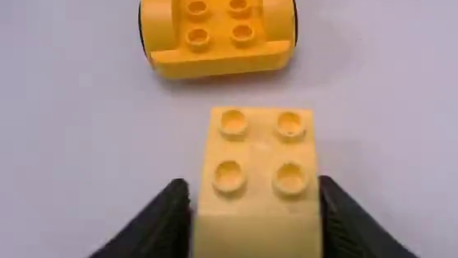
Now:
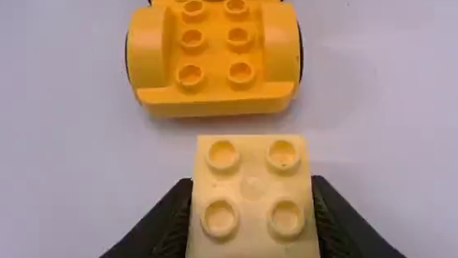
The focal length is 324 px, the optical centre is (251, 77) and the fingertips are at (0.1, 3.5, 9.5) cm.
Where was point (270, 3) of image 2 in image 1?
out of view
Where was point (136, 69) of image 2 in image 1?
[149, 33]
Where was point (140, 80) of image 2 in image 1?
[153, 43]
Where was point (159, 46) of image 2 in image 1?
[169, 13]
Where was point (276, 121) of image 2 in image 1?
[276, 78]
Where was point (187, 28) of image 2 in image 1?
[193, 0]
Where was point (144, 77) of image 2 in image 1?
[157, 40]
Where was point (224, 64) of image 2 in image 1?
[227, 28]
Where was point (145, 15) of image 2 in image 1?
out of view
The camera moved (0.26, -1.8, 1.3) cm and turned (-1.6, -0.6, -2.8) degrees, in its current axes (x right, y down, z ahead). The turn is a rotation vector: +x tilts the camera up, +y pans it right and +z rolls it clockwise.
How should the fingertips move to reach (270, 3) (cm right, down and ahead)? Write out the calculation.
Match in image 1: out of view, so can't triangulate
Depth ≈ 11.6 cm
Right of the camera = (x - centre x) * depth / focal length = (270 - 251) * 11.6 / 324 = 0.7 cm
Down from the camera = (y - centre y) * depth / focal length = (3 - 77) * 11.6 / 324 = -2.6 cm
From the fingertips = (right, down, depth) - fingertips = (0.7, -2.6, 11.6) - (0.1, 3.5, 9.5) = (0.6, -6.1, 2.1) cm
If I closed now, would that point be between the fingertips? no
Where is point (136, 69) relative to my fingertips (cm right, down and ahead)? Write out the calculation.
Match in image 1: (149, 33)
Lens distortion: small
Without the rotation = (149, 33) rotated by (1.6, 0.6, 2.8) degrees = (155, 19)
Disparity in y = 19 - 69 = -50 px
Pixels from centre = 19 - 77 = -58 px
Depth = (focal length * move down - pixels from centre * move ahead) / disparity = (324 * (-1.8) - (-58) * 1.3) / (-50) = (-583.2 - (-75.4)) / (-50) = -507.8 / (-50) = 10.2 cm
Right of the camera = (x - centre x) * depth / focal length = (136 - 251) * 10.2 / 324 = -3.6 cm
Down from the camera = (y - centre y) * depth / focal length = (69 - 77) * 10.2 / 324 = -0.3 cm
From the fingertips = (right, down, depth) - fingertips = (-3.6, -0.3, 10.2) - (0.1, 3.5, 9.5) = (-3.7, -3.8, 0.7) cm
If I closed now, would that point be between the fingertips? no
